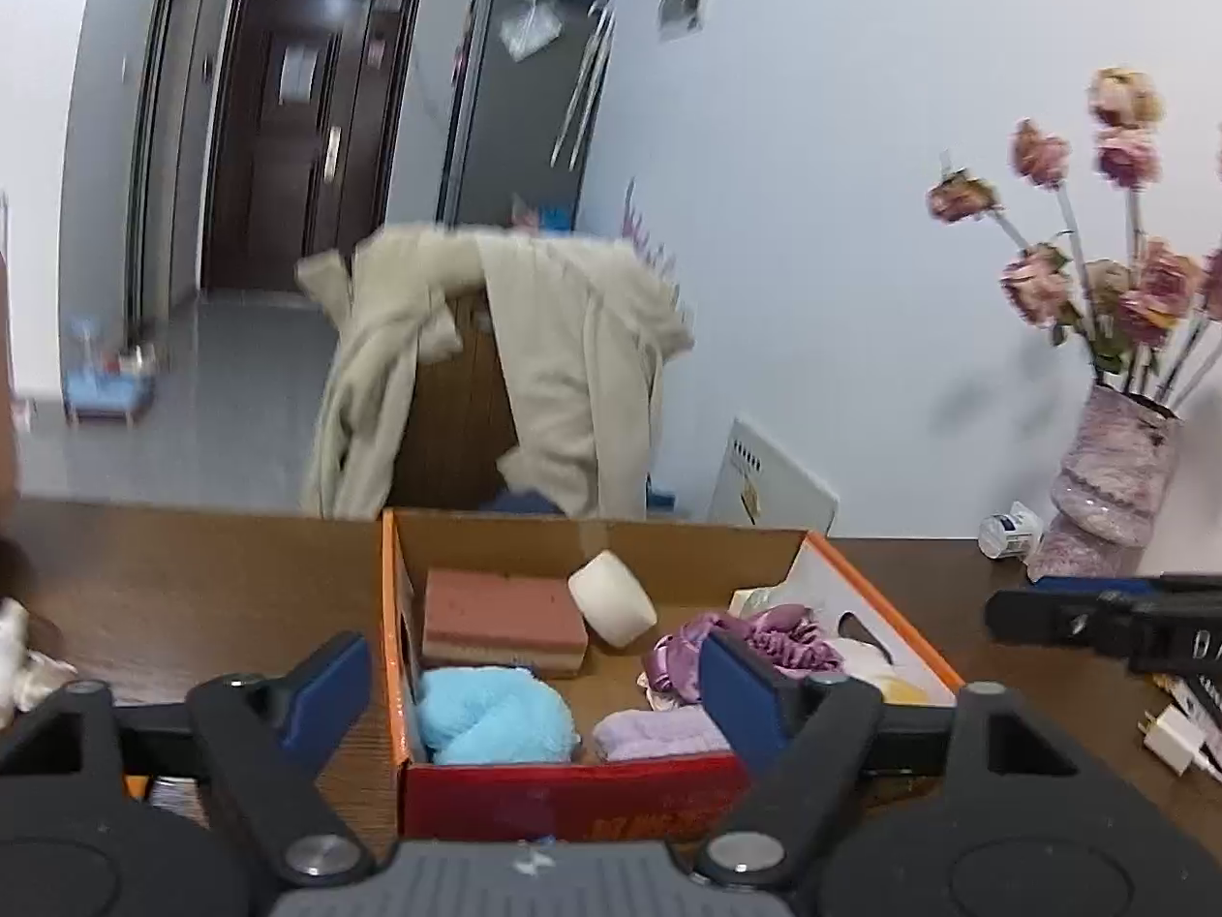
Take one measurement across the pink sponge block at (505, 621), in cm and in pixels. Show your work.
Actual size ~ 9.8 cm
Opposite edges: (425, 614), (585, 628)
Size in the image = sqrt((585 - 425)**2 + (628 - 614)**2) = 161 px
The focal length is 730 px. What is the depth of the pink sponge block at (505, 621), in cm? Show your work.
Depth = focal length * actual size / size in the image = 730 * 9.8 / 161 = 44.4 cm
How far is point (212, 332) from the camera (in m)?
3.523
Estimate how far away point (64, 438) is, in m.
2.157
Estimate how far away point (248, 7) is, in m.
3.510
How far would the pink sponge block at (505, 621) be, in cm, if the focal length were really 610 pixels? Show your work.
Depth = focal length * actual size / size in the image = 610 * 9.8 / 161 = 37.1 cm
